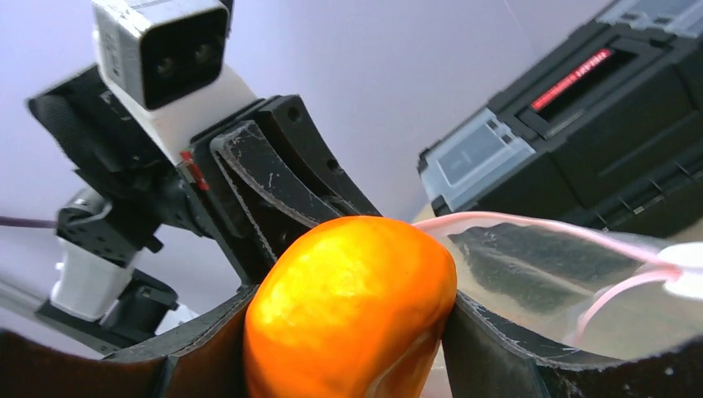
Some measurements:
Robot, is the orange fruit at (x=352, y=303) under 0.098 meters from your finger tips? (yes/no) yes
